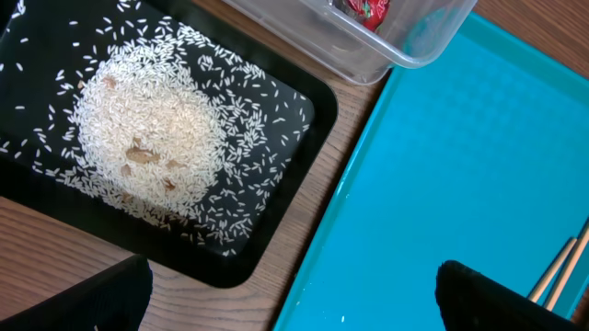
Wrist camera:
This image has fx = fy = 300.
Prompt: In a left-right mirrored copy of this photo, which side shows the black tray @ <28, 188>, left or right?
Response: Right

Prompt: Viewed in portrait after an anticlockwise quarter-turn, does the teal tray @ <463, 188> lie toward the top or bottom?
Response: Top

